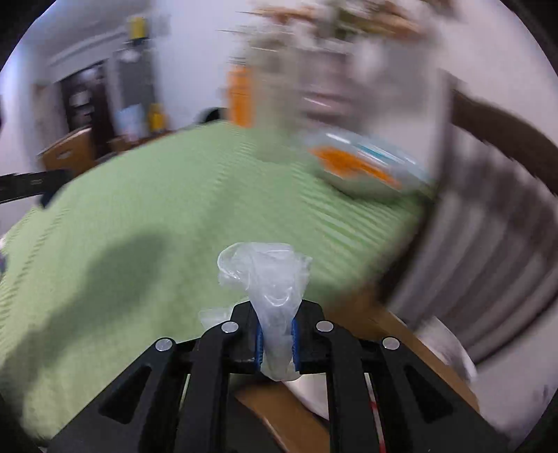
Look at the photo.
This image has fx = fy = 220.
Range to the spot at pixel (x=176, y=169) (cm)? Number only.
43.0
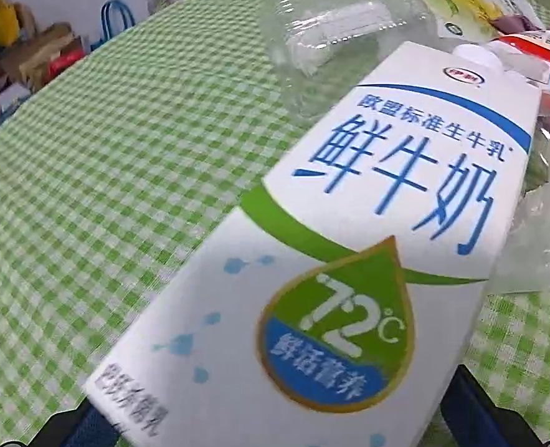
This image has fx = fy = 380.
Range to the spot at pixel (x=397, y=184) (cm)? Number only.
10.1
